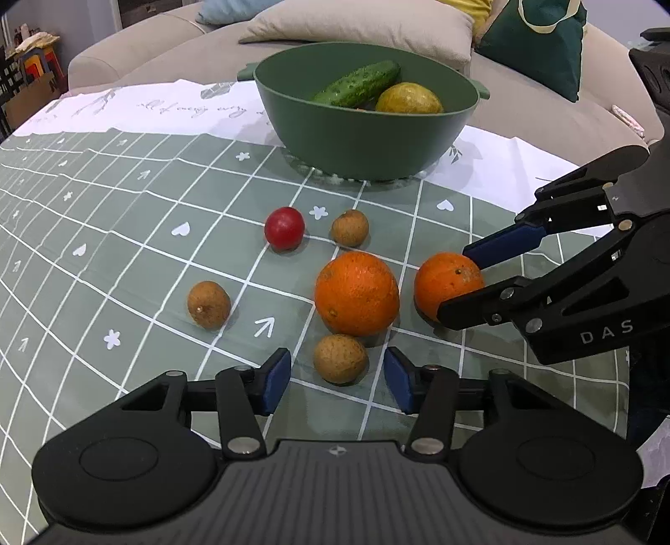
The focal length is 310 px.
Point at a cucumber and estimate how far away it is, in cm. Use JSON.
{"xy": [366, 82], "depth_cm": 26.2}
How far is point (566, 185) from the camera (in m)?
0.14
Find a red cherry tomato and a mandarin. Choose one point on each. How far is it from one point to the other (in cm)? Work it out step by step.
Red cherry tomato: at (284, 226), depth ~ 19.7 cm
Mandarin: at (356, 299), depth ~ 15.3 cm
Offset across the image ~ 6.2 cm
Depth offset = 19.7 - 15.3 = 4.4 cm
Total distance = sqrt(offset across the image**2 + depth offset**2) = sqrt(6.2**2 + 4.4**2) = 7.6 cm
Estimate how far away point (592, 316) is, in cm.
7.7
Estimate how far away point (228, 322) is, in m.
0.18
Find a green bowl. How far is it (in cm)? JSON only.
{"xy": [359, 144], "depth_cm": 19.6}
